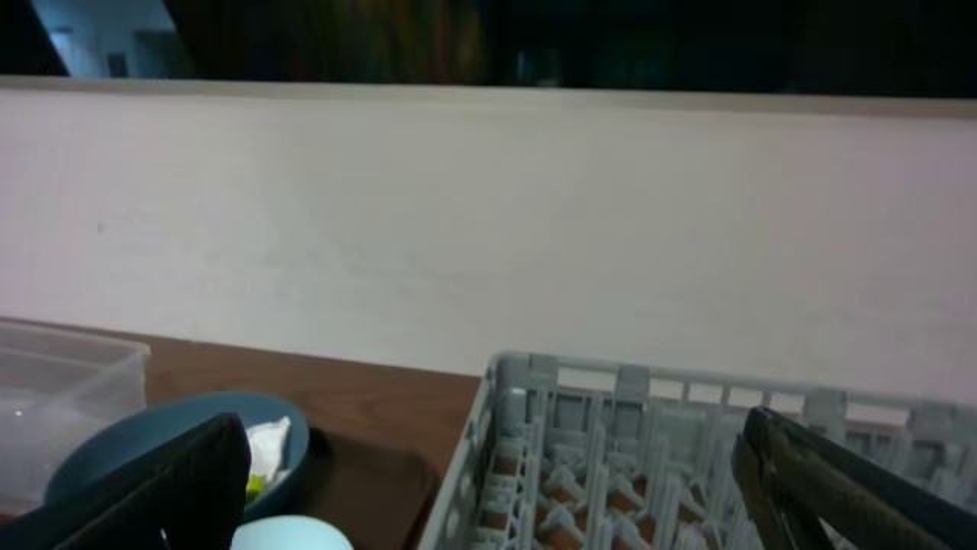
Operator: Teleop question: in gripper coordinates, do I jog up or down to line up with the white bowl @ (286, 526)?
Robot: down
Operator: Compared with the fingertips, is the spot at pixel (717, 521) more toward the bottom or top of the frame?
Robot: bottom
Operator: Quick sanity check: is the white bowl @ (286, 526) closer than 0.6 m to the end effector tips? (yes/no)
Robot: yes
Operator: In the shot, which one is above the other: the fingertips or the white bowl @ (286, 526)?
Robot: the fingertips
